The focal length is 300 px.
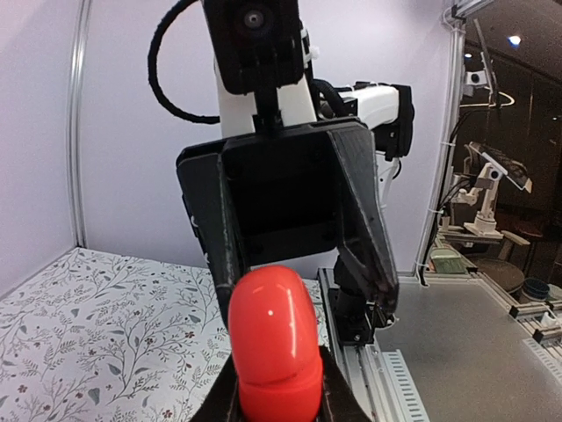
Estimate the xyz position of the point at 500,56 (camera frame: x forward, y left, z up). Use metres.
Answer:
(2.904, -2.996, 2.017)

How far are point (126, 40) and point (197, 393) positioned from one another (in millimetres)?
820

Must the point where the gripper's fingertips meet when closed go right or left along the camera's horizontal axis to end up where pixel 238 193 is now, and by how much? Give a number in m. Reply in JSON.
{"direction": "left", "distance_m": 0.020}

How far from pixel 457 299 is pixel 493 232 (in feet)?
2.257

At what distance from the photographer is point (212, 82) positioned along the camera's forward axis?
26.49 inches

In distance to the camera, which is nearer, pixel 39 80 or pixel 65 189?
pixel 39 80

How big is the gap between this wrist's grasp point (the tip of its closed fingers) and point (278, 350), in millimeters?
42

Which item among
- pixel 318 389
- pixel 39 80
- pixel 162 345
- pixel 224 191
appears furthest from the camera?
pixel 39 80

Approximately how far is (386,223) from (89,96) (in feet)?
2.948

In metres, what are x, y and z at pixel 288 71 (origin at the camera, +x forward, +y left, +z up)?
(0.116, -0.004, 0.056)

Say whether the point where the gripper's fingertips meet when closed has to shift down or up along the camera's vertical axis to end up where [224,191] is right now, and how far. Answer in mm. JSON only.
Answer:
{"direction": "up", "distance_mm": 58}

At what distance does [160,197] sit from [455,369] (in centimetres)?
78.8

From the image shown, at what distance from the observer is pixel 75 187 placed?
2.445 ft

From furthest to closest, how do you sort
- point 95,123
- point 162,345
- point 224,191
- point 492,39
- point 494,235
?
1. point 492,39
2. point 494,235
3. point 95,123
4. point 162,345
5. point 224,191

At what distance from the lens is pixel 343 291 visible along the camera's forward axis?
57.3 cm

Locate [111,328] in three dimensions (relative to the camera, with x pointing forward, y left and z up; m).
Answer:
(0.465, 0.308, -0.225)

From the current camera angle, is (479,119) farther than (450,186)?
Yes

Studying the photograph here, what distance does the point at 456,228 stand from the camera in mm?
1211

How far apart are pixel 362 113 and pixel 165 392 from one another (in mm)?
455

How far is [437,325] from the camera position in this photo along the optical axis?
55.9cm

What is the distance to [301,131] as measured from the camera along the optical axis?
0.138m

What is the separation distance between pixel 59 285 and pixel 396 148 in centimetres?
75.9

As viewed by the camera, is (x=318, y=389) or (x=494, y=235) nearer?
(x=318, y=389)

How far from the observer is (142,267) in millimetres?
704

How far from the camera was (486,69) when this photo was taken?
1.811 feet

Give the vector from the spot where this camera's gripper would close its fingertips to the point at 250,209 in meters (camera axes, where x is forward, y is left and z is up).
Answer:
(0.059, 0.014, 0.050)

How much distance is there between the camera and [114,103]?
27.30 inches
